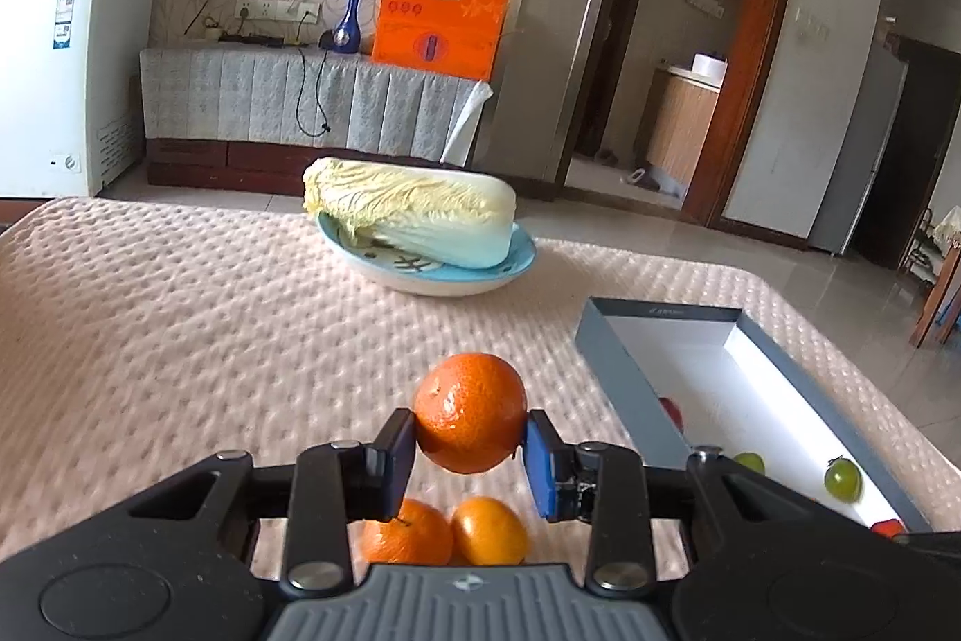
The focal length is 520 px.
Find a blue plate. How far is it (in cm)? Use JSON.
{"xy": [520, 265], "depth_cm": 46.6}
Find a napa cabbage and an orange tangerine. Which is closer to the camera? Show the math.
Napa cabbage: pixel (413, 208), depth ≈ 43.4 cm
Orange tangerine: pixel (469, 411), depth ≈ 14.0 cm
Depths: 14.0 < 43.4
Answer: orange tangerine
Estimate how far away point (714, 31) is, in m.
3.101
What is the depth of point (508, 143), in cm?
215.5
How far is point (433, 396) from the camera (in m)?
0.146
